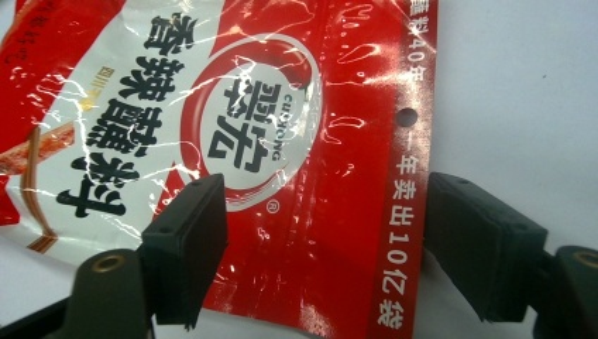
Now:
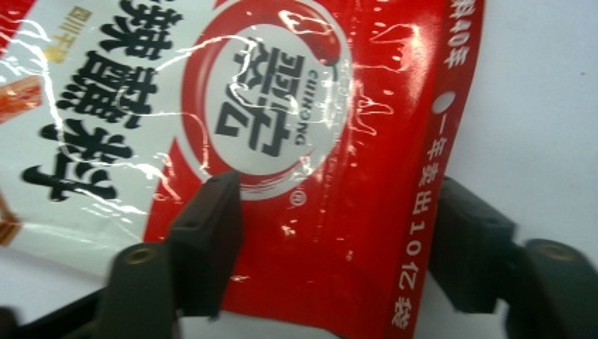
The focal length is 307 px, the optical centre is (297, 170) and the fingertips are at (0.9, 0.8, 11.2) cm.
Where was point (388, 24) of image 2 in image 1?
[353, 46]
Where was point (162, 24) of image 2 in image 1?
[168, 72]
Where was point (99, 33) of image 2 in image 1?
[119, 84]
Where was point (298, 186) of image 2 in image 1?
[273, 196]
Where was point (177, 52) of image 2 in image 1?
[179, 94]
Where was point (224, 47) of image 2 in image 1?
[216, 85]
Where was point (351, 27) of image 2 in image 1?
[321, 53]
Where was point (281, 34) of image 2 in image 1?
[263, 69]
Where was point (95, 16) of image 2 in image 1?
[116, 72]
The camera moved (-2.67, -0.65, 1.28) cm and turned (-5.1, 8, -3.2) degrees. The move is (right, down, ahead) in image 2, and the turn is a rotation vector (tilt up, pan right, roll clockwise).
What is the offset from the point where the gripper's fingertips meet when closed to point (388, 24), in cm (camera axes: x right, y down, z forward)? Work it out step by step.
Same point in image 1: (353, 46)
Lens distortion: small
Without the rotation = (353, 46) rotated by (5.1, -8, 3.2) degrees = (319, 18)
Disparity in x = 319 - 388 = -69 px
Pixels from centre = 319 - 297 = 22 px
Depth = (focal length * move right - pixels from centre * move ahead) / disparity = (307 * (-2.67) - 22 * 1.28) / (-69) = (-819.69 - 28.16) / (-69) = -847.85 / (-69) = 12.3 cm
Right of the camera = (x - centre x) * depth / focal length = (388 - 297) * 12.3 / 307 = 3.6 cm
Down from the camera = (y - centre y) * depth / focal length = (24 - 170) * 12.3 / 307 = -5.8 cm
Offset = (right, down, depth) - fingertips = (3.6, -5.8, 12.3) - (0.9, 0.8, 11.2) = (2.7, -6.6, 1.1) cm
Between the fingers? no
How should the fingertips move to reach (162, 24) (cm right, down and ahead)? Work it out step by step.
Same point in image 1: (168, 72)
Lens distortion: small
Without the rotation = (168, 72) rotated by (5.1, -8, 3.2) degrees = (115, 23)
Disparity in x = 115 - 162 = -47 px
Pixels from centre = 115 - 297 = -182 px
Depth = (focal length * move right - pixels from centre * move ahead) / disparity = (307 * (-2.67) - (-182) * 1.28) / (-47) = (-819.69 - (-232.96)) / (-47) = -586.73 / (-47) = 12.5 cm
Right of the camera = (x - centre x) * depth / focal length = (162 - 297) * 12.5 / 307 = -5.5 cm
Down from the camera = (y - centre y) * depth / focal length = (24 - 170) * 12.5 / 307 = -5.9 cm
Offset = (right, down, depth) - fingertips = (-5.5, -5.9, 12.5) - (0.9, 0.8, 11.2) = (-6.4, -6.7, 1.3) cm
Between the fingers? no
